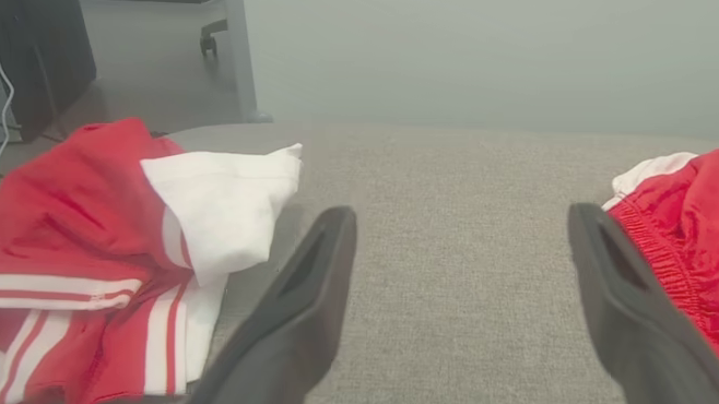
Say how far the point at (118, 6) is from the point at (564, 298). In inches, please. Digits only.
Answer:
126.4
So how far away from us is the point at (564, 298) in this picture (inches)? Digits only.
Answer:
11.4
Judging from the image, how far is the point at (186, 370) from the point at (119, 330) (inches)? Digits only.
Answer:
1.7
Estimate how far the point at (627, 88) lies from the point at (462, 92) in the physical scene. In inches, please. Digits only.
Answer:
10.0
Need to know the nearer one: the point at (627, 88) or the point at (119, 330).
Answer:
point at (119, 330)
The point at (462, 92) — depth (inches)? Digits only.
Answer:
32.3
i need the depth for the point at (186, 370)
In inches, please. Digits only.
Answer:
10.6
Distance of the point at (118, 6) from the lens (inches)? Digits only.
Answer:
118.3
